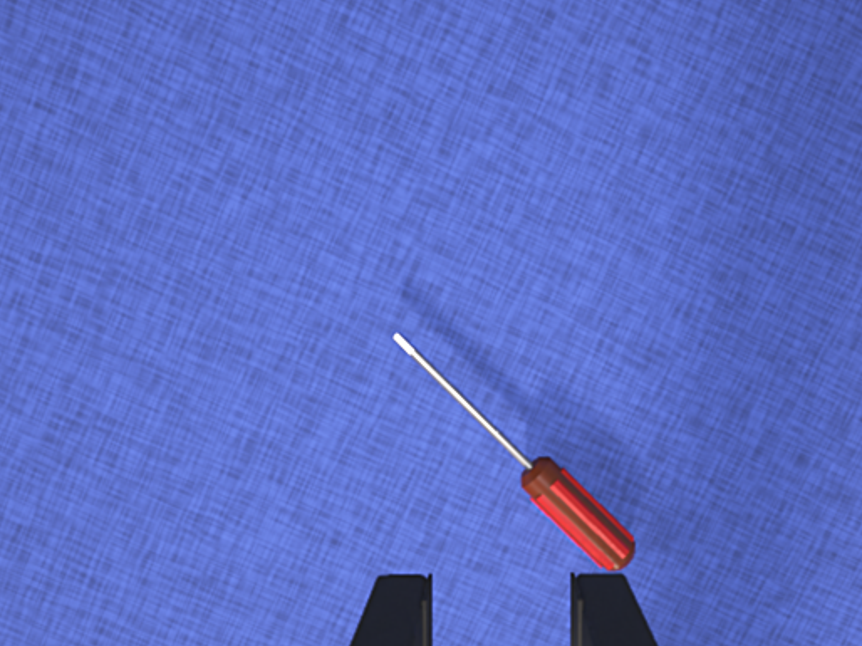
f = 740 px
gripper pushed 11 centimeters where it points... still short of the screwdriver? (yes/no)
yes
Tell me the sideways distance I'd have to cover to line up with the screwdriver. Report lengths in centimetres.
2.3 to the right
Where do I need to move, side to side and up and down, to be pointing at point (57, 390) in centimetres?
18.9 to the left, 2.9 up
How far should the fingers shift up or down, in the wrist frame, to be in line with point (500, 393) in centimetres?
2.6 up
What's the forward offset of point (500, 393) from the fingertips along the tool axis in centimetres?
16.2
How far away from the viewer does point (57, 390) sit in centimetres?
31.8
